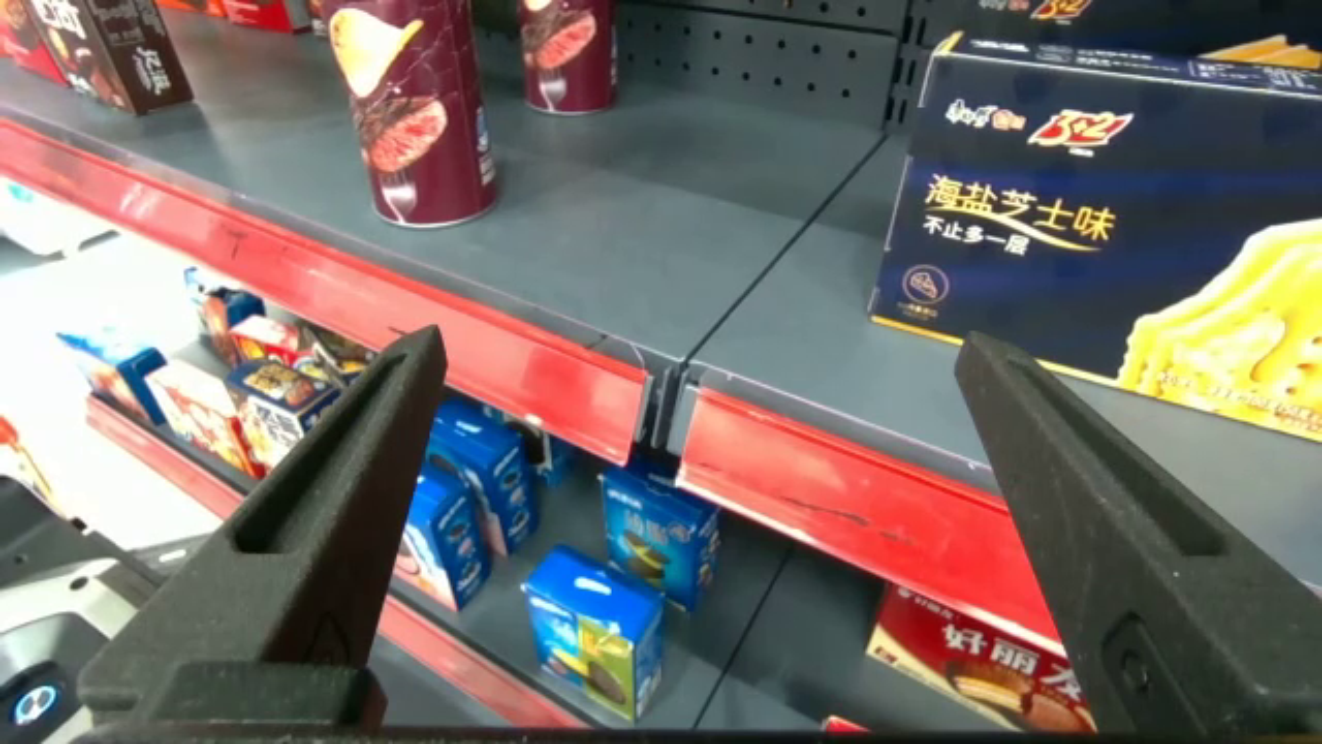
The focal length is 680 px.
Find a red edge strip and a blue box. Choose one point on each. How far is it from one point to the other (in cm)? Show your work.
Red edge strip: pixel (434, 647), depth ≈ 64.9 cm
Blue box: pixel (593, 610), depth ≈ 51.0 cm
Gap in the image plane ≈ 18.9 cm
Depth gap = 64.9 − 51.0 = 13.9 cm
Distance = √(gap in the image plane² + depth gap²) = √(18.9² + 13.9²) = 23.5 cm
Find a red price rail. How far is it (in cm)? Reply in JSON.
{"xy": [823, 437], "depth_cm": 25.3}
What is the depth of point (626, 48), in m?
0.540
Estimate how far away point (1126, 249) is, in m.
0.239
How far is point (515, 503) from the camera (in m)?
0.666
